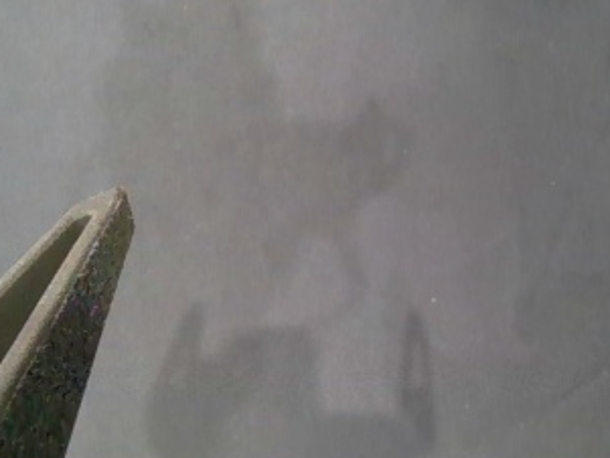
I'd like to know the distance between the point at <128, 375> and the point at <550, 11>. Give it in millimetres. Return JSON.
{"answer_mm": 285}
distance camera the point at <100, 15>
Give it in millimetres. Return JSON.
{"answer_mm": 327}
Estimate the camera's range to the point at <550, 11>. Give it in millimetres. Return JSON.
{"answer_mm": 347}
How far away from the viewer does the point at <128, 375> sit in millimetres? Return JSON.
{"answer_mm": 307}
How far is the point at <100, 15> located from the point at <400, 55> in millimetres? Return JSON.
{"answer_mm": 151}
Q: distance between the point at <554, 195> and the point at <140, 339> in millimetres? Return JSON.
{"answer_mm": 217}
How much distance separates the camera from the point at <400, 55> in millimetres? Return JSON.
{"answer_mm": 337}
the depth at the point at <554, 195> in millimetres? Return JSON.
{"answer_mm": 334}
